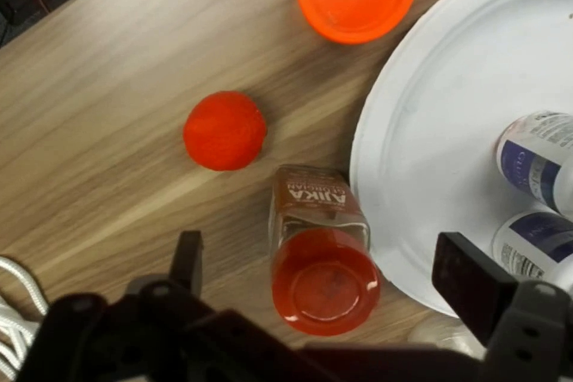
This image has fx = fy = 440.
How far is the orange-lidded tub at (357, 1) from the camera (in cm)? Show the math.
Real size ≈ 4.8 cm
Edge pixels: (299, 6), (410, 6)
Size in pixels = 410 - 299 = 111 px
Depth = focal length · real size / size in pixels = 440 · 4.8 / 111 = 19.0 cm
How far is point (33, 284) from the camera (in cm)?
31.0
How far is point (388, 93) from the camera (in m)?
0.231
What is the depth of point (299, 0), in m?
0.189
